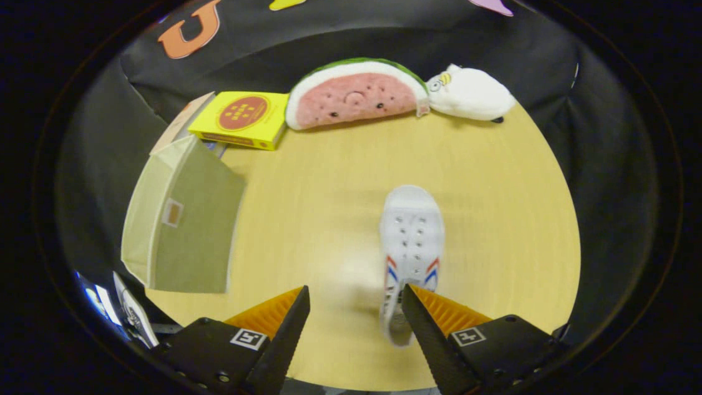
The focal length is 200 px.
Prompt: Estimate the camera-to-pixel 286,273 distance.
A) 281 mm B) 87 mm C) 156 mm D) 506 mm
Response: A) 281 mm

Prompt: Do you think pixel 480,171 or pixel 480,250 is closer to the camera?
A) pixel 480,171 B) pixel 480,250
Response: B) pixel 480,250

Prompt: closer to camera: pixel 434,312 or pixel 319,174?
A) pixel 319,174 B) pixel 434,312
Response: B) pixel 434,312

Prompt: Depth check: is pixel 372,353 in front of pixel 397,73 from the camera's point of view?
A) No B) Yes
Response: B) Yes

